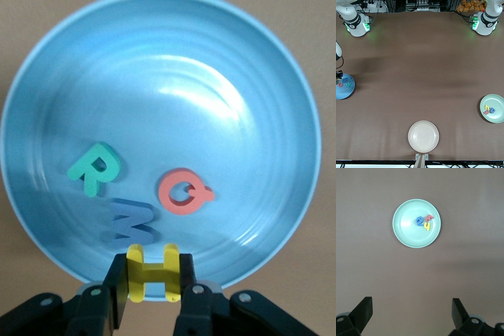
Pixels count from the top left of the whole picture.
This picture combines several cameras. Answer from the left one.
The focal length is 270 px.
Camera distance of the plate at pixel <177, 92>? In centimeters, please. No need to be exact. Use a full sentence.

Seen from the camera, the plate at pixel <177, 92> lies at a depth of 18 cm.

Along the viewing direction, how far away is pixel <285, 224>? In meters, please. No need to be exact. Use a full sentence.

From the viewpoint of this photo, pixel <285, 224> is 0.18 m away.

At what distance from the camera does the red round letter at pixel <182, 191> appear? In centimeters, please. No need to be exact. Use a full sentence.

Measured from the camera, the red round letter at pixel <182, 191> is 19 cm away.

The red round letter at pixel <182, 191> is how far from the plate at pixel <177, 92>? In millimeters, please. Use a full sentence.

In the real scene, the plate at pixel <177, 92> and the red round letter at pixel <182, 191> are separated by 67 mm, point to point.

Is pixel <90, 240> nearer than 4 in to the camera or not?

No.

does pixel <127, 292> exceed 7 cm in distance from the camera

Yes.

